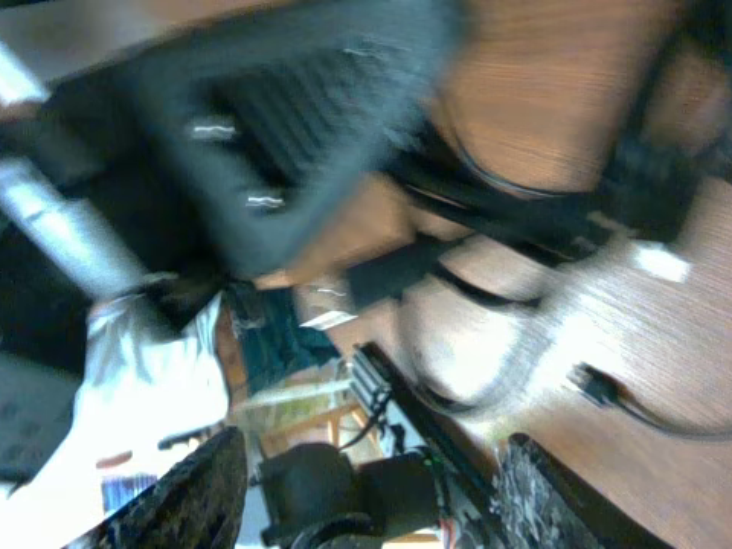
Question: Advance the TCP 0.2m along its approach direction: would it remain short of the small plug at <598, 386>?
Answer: No.

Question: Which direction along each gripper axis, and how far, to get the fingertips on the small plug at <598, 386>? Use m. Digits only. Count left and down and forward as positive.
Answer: (-0.130, 0.113, 0.169)

